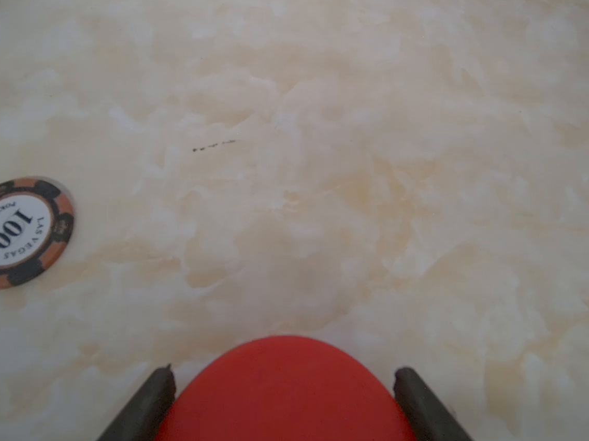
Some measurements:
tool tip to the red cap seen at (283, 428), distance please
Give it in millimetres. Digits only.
19

